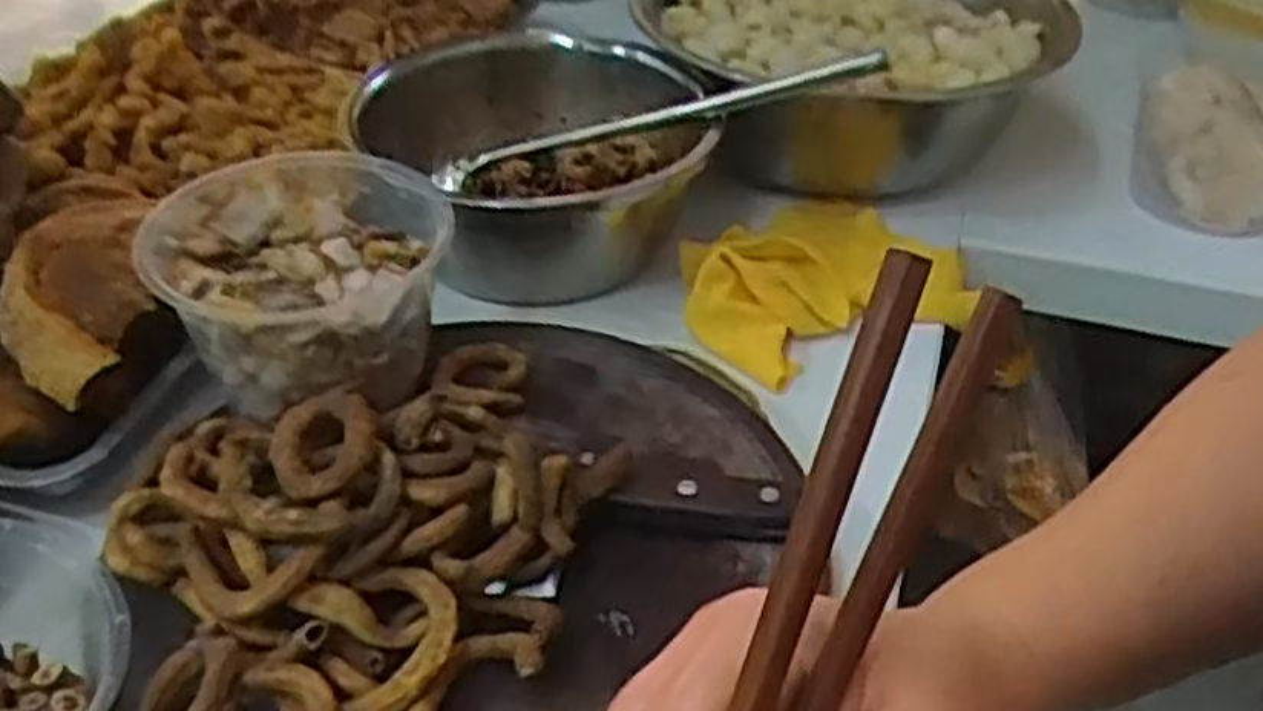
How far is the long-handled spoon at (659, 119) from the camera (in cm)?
82.5
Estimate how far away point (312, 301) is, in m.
0.610
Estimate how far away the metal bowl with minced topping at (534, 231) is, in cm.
85.1
